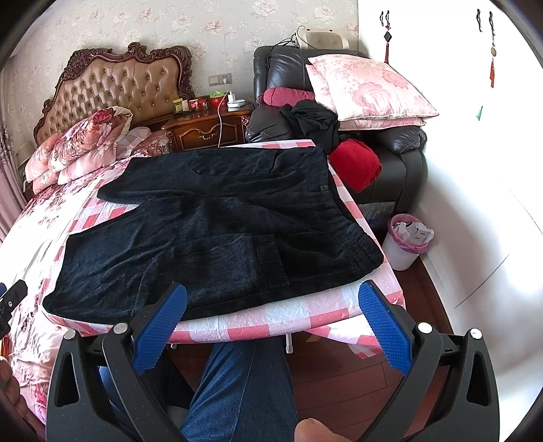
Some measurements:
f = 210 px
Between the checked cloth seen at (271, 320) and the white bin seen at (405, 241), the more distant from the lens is the white bin.
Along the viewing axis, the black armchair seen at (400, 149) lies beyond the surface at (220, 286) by 21.5 inches.
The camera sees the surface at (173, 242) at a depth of 14.3 inches.
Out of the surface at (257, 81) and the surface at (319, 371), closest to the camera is the surface at (319, 371).
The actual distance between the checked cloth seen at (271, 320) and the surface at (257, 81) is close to 55.4 inches.
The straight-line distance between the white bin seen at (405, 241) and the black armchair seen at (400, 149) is 17.5 inches.
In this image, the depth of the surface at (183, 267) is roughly 12.7 inches.
